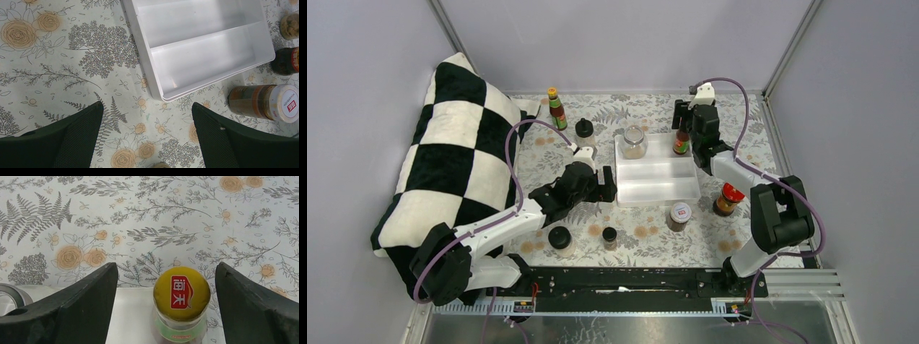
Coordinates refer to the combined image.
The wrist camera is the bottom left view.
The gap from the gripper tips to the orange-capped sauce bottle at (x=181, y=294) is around 0.02 m.
